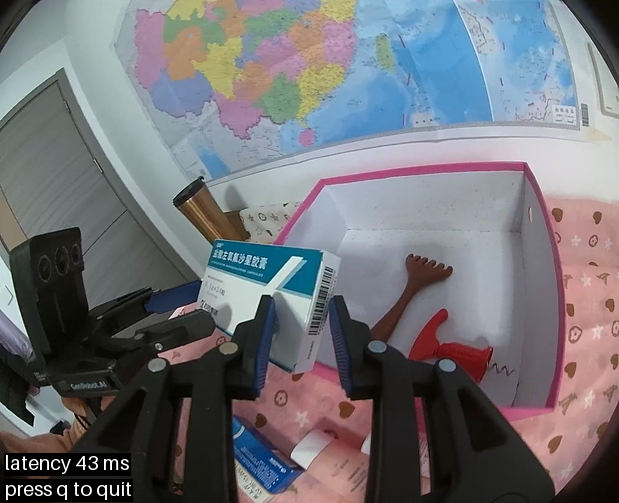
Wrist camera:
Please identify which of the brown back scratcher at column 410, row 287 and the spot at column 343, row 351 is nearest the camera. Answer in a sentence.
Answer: Comparing the brown back scratcher at column 410, row 287 with the spot at column 343, row 351, the nearer to the camera is the spot at column 343, row 351.
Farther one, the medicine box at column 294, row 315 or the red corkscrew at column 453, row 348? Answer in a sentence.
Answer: Of the medicine box at column 294, row 315 and the red corkscrew at column 453, row 348, the one farther from the camera is the red corkscrew.
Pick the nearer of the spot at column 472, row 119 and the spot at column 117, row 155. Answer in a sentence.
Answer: Of the spot at column 472, row 119 and the spot at column 117, row 155, nearest the camera position is the spot at column 472, row 119.
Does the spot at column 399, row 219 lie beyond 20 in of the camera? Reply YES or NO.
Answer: NO
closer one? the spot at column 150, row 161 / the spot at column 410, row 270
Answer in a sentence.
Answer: In the comparison between the spot at column 150, row 161 and the spot at column 410, row 270, the closer to the camera is the spot at column 410, row 270.
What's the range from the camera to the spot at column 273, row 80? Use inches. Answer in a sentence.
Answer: The z-distance from the camera to the spot at column 273, row 80 is 12 in.
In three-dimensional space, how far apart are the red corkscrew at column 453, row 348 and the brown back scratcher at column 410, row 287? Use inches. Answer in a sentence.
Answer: The straight-line distance between the red corkscrew at column 453, row 348 and the brown back scratcher at column 410, row 287 is 4 in.
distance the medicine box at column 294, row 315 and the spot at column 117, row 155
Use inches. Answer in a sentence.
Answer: The straight-line distance between the medicine box at column 294, row 315 and the spot at column 117, row 155 is 59 in.
